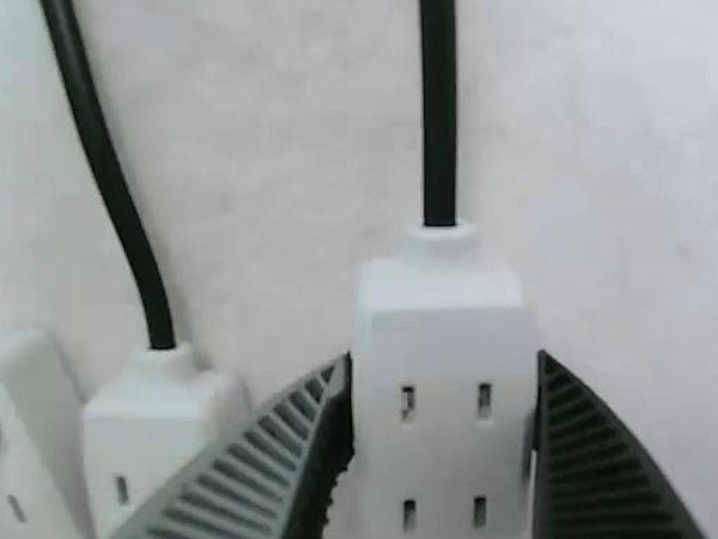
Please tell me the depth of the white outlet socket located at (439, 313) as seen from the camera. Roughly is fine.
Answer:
0.11 m.
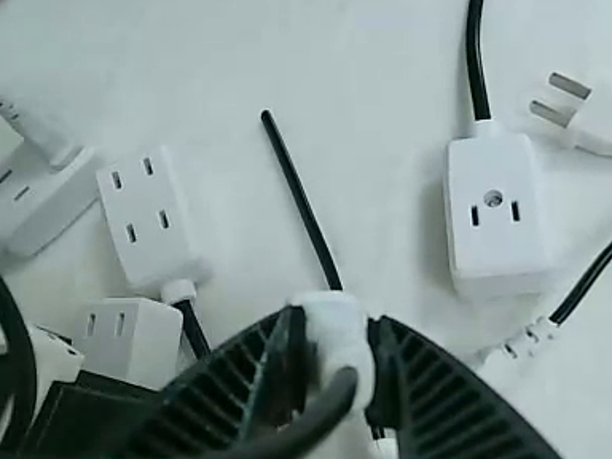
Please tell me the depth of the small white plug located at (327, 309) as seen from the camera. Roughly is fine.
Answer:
0.13 m.
